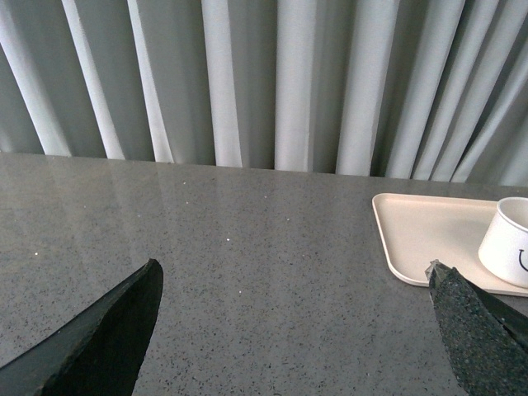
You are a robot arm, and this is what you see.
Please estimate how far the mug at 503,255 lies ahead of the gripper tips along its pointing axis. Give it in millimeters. 238 millimeters.
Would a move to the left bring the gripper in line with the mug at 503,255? No.
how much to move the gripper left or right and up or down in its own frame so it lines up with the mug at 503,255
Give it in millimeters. 288 millimeters right, 188 millimeters down.
